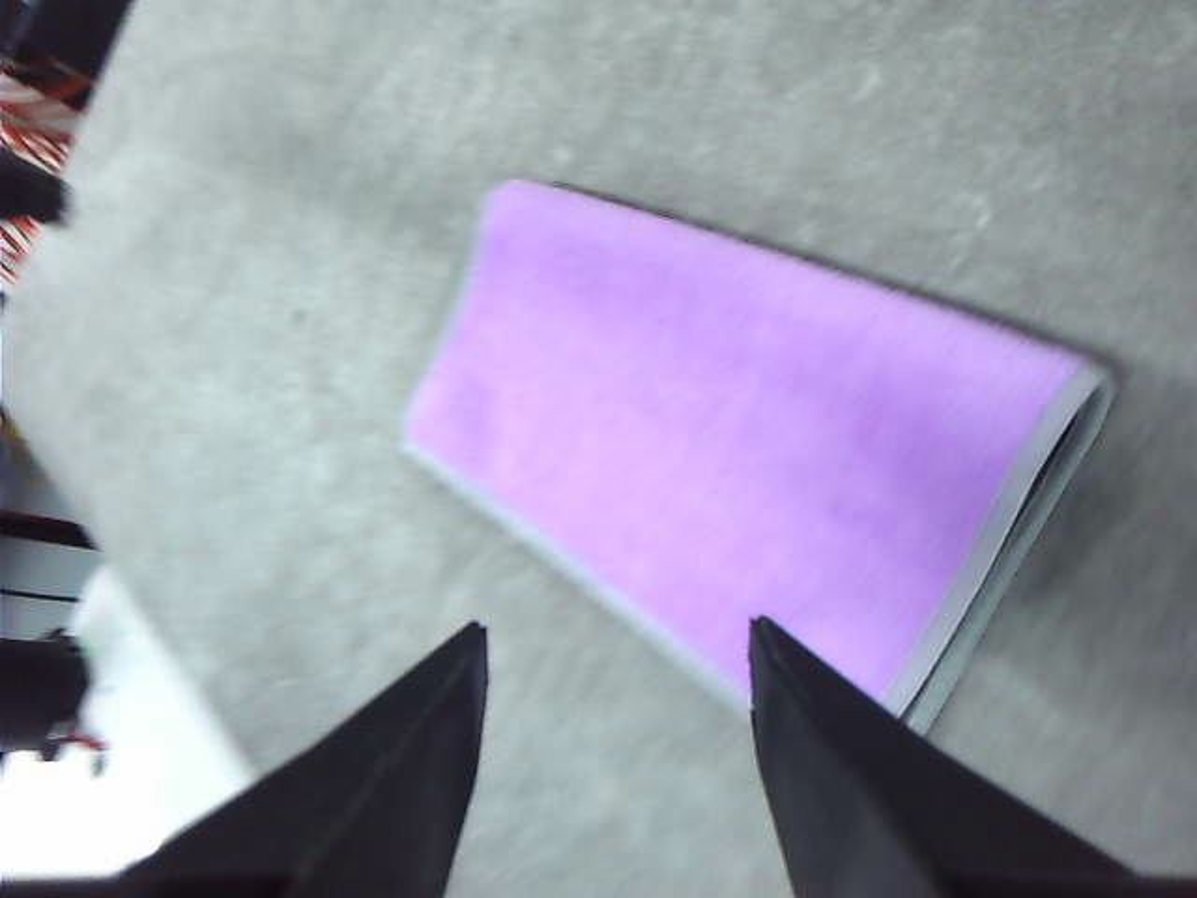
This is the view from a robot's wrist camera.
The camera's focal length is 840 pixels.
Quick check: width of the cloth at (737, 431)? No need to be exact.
5 in

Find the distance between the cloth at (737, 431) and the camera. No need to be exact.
10 in

